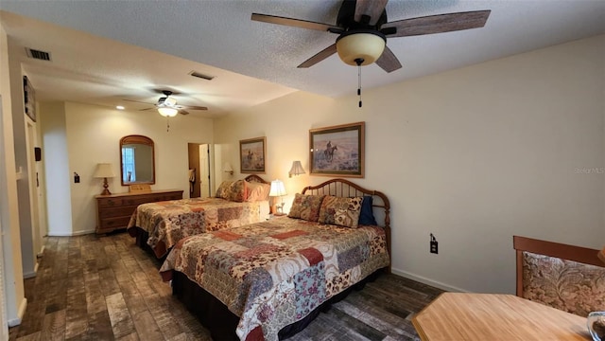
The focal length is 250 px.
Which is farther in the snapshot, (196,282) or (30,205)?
(30,205)

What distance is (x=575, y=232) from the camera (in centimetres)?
205

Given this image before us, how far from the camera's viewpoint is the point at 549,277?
1353mm

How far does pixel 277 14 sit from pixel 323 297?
2266mm

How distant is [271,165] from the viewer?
4.82 m

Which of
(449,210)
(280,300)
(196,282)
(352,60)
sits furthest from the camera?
(449,210)

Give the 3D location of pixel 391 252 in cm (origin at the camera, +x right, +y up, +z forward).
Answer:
(113, -103, 316)

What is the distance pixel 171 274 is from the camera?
2.62 meters

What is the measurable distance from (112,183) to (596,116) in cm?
715

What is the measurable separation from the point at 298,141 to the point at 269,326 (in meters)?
2.94

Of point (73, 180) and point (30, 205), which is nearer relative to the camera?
point (30, 205)

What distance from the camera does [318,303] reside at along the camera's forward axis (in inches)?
85.7

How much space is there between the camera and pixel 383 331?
6.84 ft

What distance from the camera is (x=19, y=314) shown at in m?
2.22

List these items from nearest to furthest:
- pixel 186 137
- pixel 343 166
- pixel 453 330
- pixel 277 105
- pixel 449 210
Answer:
pixel 453 330 → pixel 449 210 → pixel 343 166 → pixel 277 105 → pixel 186 137

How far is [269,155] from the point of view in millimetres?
4832

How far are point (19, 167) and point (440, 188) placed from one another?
4786mm

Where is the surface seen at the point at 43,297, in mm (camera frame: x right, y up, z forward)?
(-2711, -1328, 2611)

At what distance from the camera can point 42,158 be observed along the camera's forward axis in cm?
473

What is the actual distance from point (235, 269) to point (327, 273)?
861 millimetres

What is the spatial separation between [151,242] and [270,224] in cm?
172

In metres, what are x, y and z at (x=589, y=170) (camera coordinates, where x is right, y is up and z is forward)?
(2.28, 0.00, 1.99)
